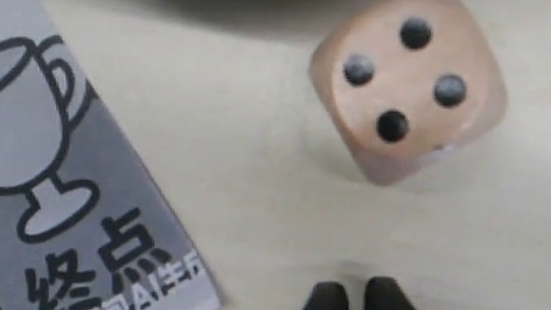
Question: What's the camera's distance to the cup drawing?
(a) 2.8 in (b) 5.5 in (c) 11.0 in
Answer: b

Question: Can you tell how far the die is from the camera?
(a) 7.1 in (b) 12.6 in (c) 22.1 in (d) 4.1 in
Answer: d

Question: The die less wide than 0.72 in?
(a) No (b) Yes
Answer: a

